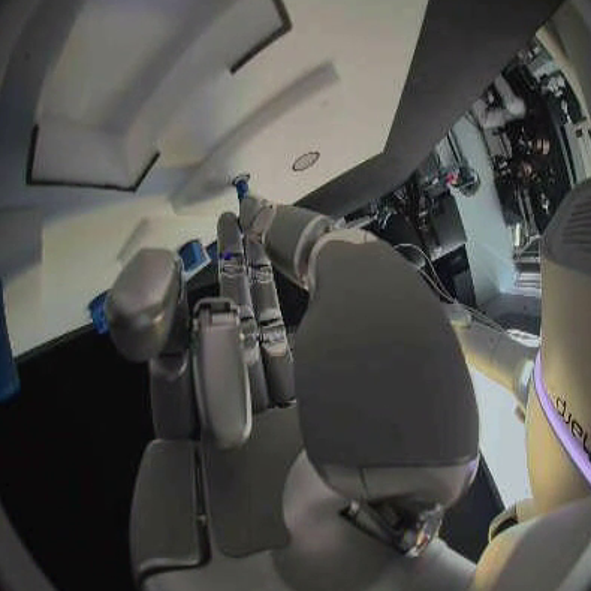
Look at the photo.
What's the camera's distance to the spot at pixel (x=316, y=172)? Round it. around 18 centimeters
Please give distance of the spot at pixel (x=228, y=102) from the spot at pixel (x=316, y=172). Round it. around 13 centimeters
Quick check: how far is the spot at pixel (x=259, y=132) from the spot at pixel (x=196, y=136)? Round it. around 3 centimeters
What depth would a depth sensor at the camera report for the spot at pixel (x=361, y=156)? Round it. around 19 centimeters
Would you say the spot at pixel (x=259, y=132) sits under 20 centimeters away from the camera? yes
